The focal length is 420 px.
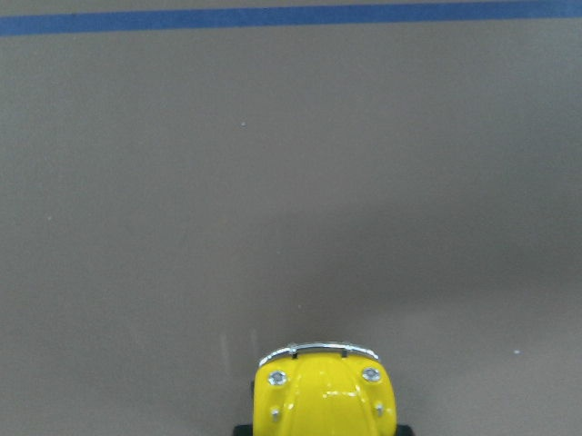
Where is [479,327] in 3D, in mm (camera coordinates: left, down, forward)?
(-81, 46, 182)

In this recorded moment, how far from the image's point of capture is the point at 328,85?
0.200m

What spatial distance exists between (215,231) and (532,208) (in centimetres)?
14.5

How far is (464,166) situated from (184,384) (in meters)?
0.156

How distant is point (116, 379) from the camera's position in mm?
168

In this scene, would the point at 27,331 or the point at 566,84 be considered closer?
the point at 27,331

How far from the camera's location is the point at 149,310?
17.4 cm

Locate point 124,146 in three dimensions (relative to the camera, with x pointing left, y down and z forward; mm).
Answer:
(74, -33, 188)

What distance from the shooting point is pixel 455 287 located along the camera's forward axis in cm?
18.4

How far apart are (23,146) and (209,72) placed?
89 millimetres

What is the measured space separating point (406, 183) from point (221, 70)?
0.331 feet

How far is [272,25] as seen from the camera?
0.674ft

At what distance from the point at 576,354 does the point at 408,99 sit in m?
0.136

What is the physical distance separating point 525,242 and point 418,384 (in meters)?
0.080

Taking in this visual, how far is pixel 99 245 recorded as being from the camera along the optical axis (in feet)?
0.585

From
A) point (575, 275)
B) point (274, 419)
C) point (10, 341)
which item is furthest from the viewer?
point (575, 275)

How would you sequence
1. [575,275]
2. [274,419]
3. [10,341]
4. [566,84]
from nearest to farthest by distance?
1. [274,419]
2. [10,341]
3. [575,275]
4. [566,84]

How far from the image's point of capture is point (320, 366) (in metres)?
0.133

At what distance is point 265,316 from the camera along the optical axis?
177 millimetres

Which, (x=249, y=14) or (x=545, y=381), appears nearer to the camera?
(x=545, y=381)

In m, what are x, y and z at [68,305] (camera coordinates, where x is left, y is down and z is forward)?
(0.091, 0.035, 0.173)

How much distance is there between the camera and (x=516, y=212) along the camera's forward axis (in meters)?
0.193
